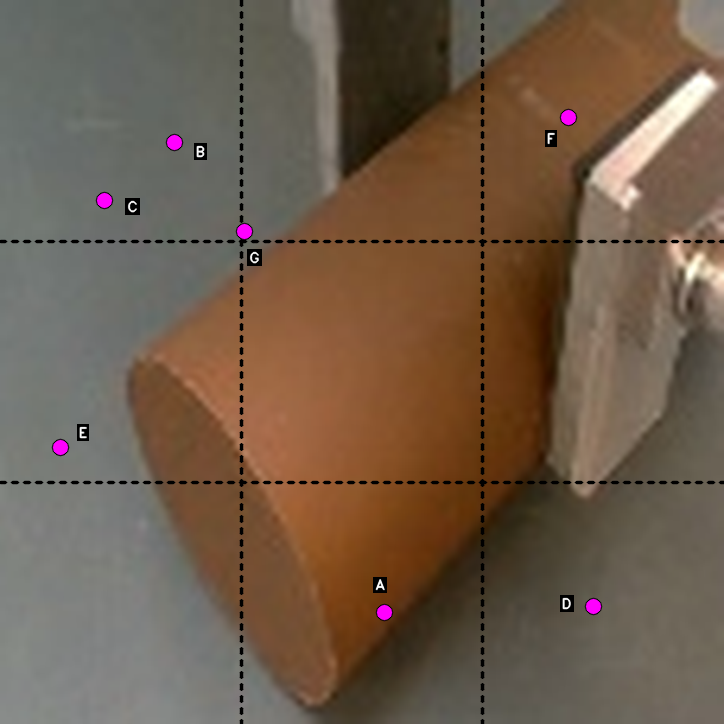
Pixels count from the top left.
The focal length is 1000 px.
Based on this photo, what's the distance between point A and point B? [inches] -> Around 3.9 in.
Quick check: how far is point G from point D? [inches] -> My estimate is 3.2 in.
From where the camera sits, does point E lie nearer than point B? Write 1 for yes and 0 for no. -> 1
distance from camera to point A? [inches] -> Around 4.9 in.
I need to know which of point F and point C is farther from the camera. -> Point C is farther.
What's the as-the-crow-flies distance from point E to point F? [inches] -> Estimated: 3.4 in.
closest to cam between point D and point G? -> Point D is nearer.
